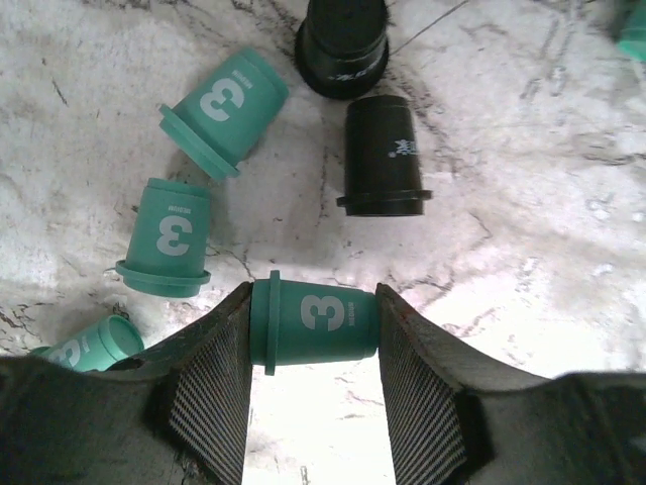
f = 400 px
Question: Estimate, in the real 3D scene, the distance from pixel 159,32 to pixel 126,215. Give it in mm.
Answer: 77 mm.

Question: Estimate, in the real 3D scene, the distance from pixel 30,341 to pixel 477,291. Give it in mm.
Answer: 214 mm.

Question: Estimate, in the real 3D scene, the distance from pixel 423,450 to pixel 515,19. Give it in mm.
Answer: 162 mm.

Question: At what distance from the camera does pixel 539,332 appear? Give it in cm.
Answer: 18.6 cm.

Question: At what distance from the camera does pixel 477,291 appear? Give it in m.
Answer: 0.181 m.

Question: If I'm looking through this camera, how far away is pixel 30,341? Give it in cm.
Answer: 18.8 cm.

